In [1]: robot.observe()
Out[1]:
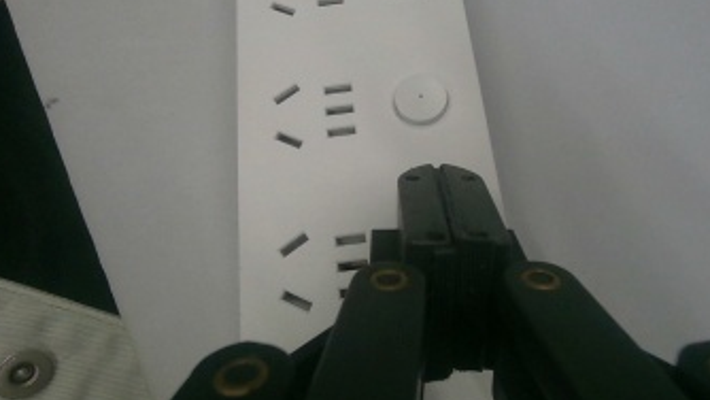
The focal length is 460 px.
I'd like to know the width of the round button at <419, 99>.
1.4 cm.

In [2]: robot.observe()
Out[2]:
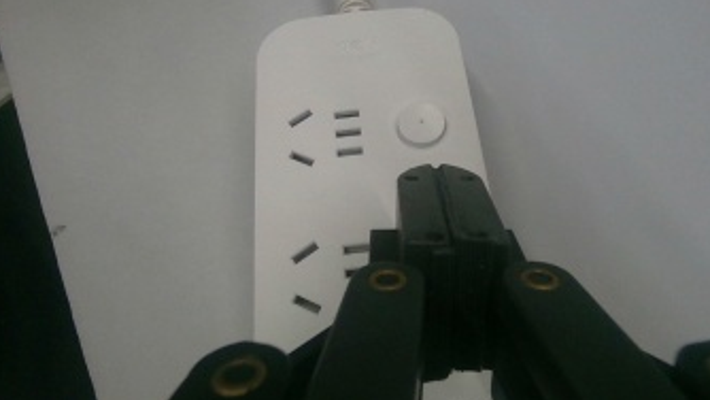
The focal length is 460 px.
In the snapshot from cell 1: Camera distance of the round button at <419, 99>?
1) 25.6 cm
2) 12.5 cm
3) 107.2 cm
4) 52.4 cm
2) 12.5 cm

